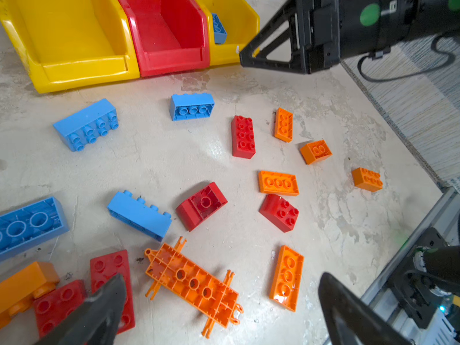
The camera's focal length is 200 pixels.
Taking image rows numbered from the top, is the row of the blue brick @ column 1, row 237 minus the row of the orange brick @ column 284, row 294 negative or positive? negative
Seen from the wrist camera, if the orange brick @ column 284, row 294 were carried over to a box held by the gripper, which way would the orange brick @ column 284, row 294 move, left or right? left
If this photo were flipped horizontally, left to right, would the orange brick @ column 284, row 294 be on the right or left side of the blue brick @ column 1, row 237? left
